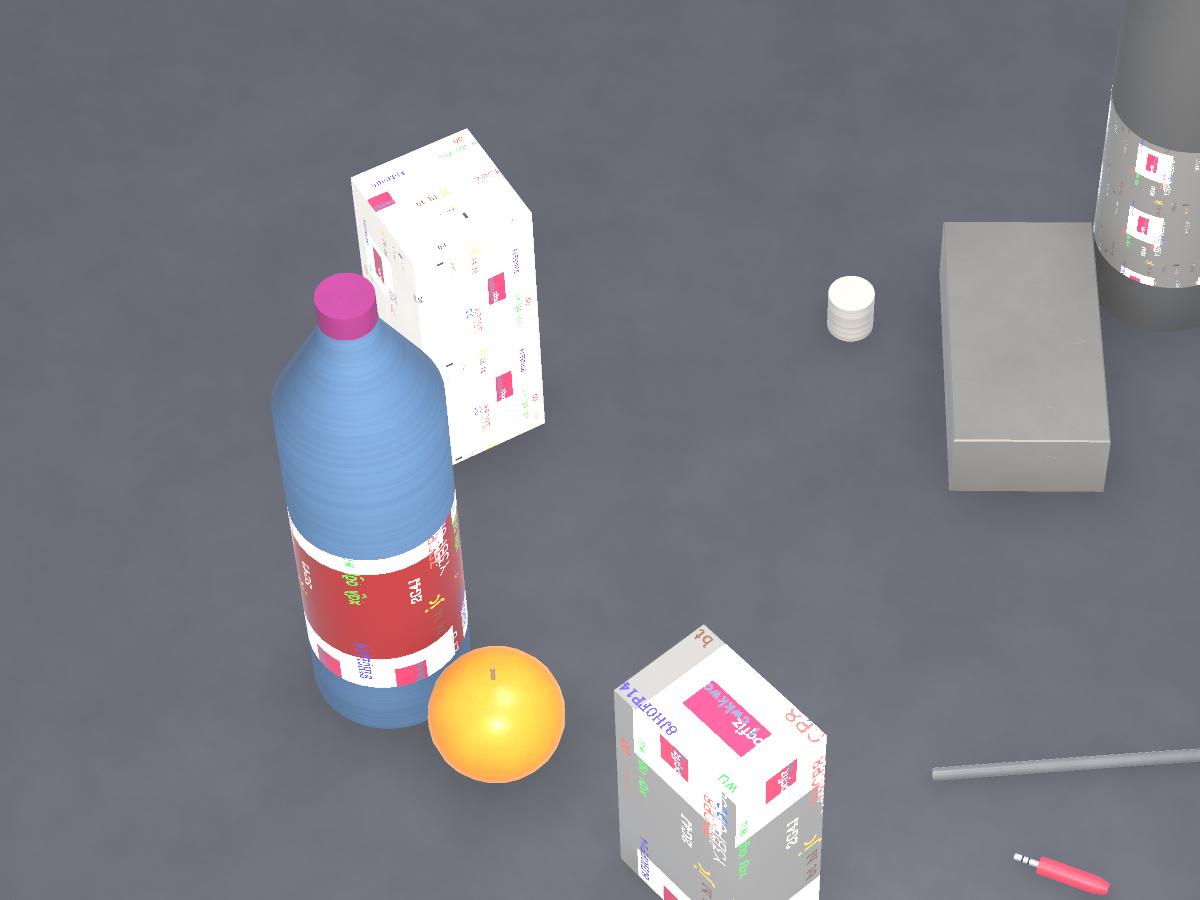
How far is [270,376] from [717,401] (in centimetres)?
26.8

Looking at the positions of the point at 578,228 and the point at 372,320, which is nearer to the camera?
the point at 372,320

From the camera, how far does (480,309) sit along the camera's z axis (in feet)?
6.087

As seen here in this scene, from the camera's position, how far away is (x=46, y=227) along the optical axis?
207.1cm

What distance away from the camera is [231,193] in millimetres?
2085

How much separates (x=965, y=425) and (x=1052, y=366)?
68 millimetres

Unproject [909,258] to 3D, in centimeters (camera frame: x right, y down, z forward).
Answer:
(18.9, -11.7, 203.6)

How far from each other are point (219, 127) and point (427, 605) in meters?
0.487

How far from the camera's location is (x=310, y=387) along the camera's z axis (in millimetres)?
1641

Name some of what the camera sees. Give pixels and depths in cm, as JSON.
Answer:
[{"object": "cylinder", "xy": [850, 308], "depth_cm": 197.5}, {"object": "box", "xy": [1023, 357], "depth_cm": 192.3}]

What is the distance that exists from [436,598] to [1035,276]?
43.7 centimetres

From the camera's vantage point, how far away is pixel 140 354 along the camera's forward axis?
2005 millimetres

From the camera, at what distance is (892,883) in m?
1.762

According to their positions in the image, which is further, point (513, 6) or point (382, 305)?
point (513, 6)

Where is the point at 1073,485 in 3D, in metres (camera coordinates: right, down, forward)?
(0.272, 0.020, 1.916)

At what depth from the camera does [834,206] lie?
2064mm

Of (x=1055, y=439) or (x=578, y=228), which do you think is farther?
(x=578, y=228)

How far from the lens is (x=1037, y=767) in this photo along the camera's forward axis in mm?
1798
